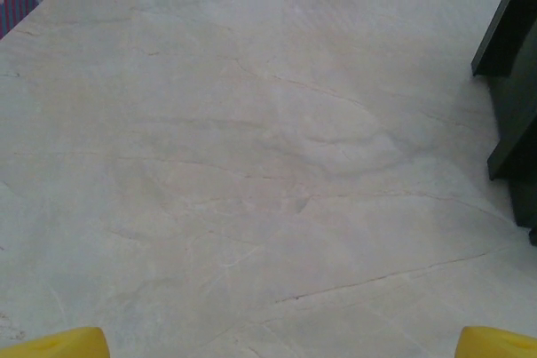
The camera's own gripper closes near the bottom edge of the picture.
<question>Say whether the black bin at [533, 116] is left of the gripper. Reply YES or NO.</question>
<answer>NO</answer>
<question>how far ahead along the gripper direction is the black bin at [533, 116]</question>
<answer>The axial distance from the jaws to the black bin at [533, 116] is 7.9 centimetres.</answer>
